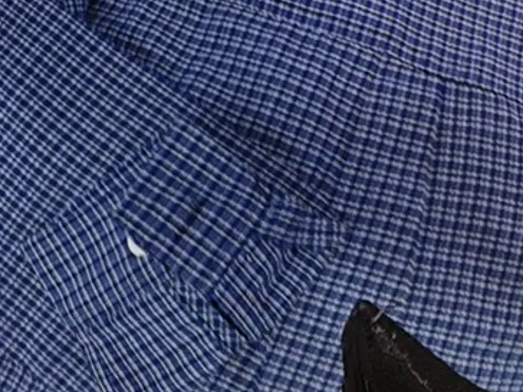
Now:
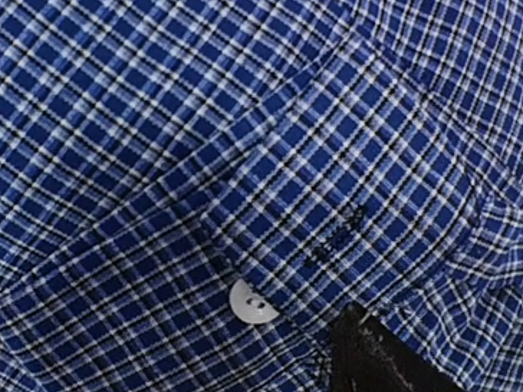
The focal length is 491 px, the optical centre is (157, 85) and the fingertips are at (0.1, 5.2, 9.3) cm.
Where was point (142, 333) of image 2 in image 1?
[93, 259]
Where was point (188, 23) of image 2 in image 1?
[115, 111]
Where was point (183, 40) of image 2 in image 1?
[111, 120]
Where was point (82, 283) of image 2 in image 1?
[68, 233]
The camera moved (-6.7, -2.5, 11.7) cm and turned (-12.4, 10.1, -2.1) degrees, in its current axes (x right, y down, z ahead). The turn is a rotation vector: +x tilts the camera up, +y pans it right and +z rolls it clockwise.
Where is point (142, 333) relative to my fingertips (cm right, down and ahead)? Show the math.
In image 1: (93, 259)
Lens distortion: noticeable, but triangulation still works here
With the camera's turn undone = (93, 259) rotated by (12.4, -10.1, 2.1) degrees = (3, 147)
Parallax in y = 147 - 333 = -186 px
Pixels from centre = 147 - 85 = 62 px
Depth = (focal length * move down - pixels from centre * move ahead) / parallax = (491 * (-2.5) - 62 * 11.7) / (-186) = (-1227.5 - 725.4) / (-186) = -1952.9 / (-186) = 10.5 cm
Right of the camera: about -0.4 cm
Down from the camera: about 5.8 cm
From the fingertips = (right, down, depth) - fingertips = (-0.4, 5.8, 10.5) - (0.1, 5.2, 9.3) = (-0.5, 0.6, 1.2) cm
Between the fingers? maybe
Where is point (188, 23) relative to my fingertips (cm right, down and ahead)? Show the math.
In image 1: (115, 111)
Lens distortion: small
With the camera's turn undone = (115, 111) rotated by (12.4, -10.1, 2.1) degrees = (25, 0)
Parallax in x = 25 - 188 = -163 px
Pixels from centre = 25 - 157 = -132 px
Depth = (focal length * move right - pixels from centre * move ahead) / parallax = (491 * (-6.7) - (-132) * 11.7) / (-163) = (-3289.7 - (-1544.4)) / (-163) = -1745.3 / (-163) = 10.7 cm
Right of the camera = (x - centre x) * depth / focal length = (188 - 157) * 10.7 / 491 = 0.7 cm
Down from the camera = (y - centre y) * depth / focal length = (23 - 85) * 10.7 / 491 = -1.4 cm
From the fingertips = (right, down, depth) - fingertips = (0.7, -1.4, 10.7) - (0.1, 5.2, 9.3) = (0.6, -6.6, 1.4) cm
Between the fingers? no
